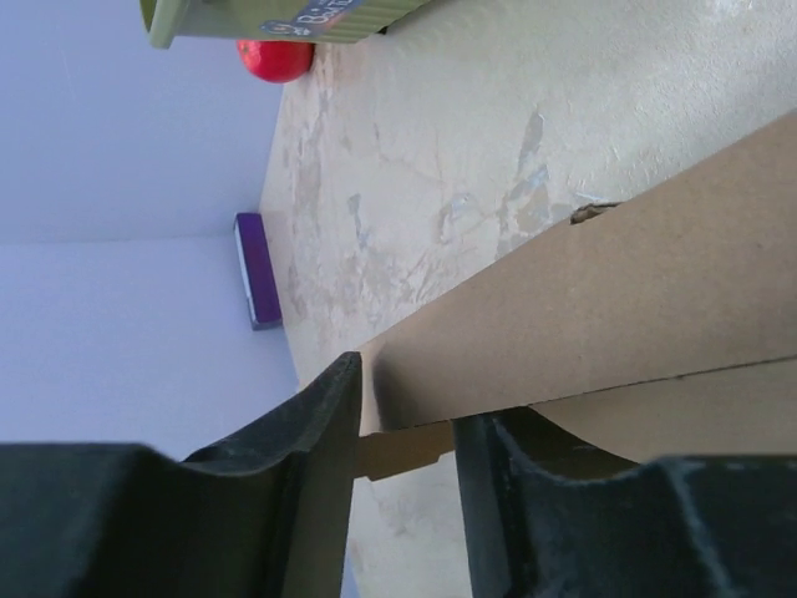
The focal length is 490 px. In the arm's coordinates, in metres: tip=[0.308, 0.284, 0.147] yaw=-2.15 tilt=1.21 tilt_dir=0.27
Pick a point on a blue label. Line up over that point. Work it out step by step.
Blue label: pixel (311, 19)
Spot straight below the gripper: (403, 365)
Gap right in the image ~ -0.192 m
Gap up in the image ~ 0.159 m
Image right, in the arm's axes = (cos(yaw), sin(yaw)) = (cos(-2.15), sin(-2.15)) = (-0.547, -0.837)
Image up, in the arm's axes = (-sin(yaw), cos(yaw)) = (0.837, -0.547)
Move = gap right * image right + gap up * image up = -0.192 * (-0.547, -0.837) + 0.159 * (0.837, -0.547) = (0.238, 0.074) m
Goal = tip + move = (0.308, 0.284) + (0.238, 0.074) = (0.546, 0.358) m
Distance to move = sqrt(0.238**2 + 0.074**2) = 0.249 m
Lined up before the move (within 0.02 m)? 0.249 >= 0.02, so no
